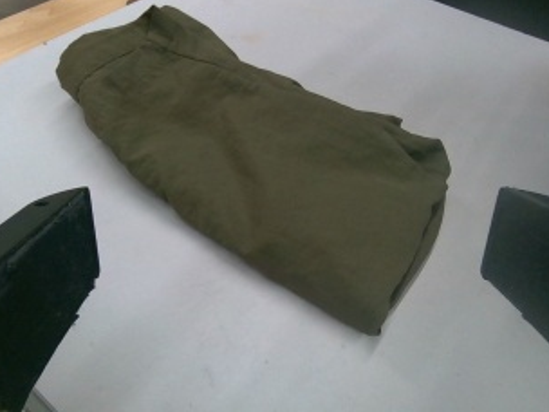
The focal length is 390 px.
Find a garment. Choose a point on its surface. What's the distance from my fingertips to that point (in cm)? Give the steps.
Where the fingertips would meet: at (282, 202), depth ≈ 11.2 cm
Garment: at (262, 159), depth ≈ 26.8 cm
Forward = object depth − fingertip depth = 26.8 − 11.2 = 15.6 cm
Right of the fingertips ≈ 0.1 cm
Down from the fingertips ≈ -2.6 cm
Straight-line distance = √(forward² + right² + down²) = √(15.6² + 0.1² + (-2.6)²) = 15.8 cm
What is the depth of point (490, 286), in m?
0.261
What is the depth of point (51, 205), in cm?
7.9
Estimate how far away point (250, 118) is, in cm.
29.0
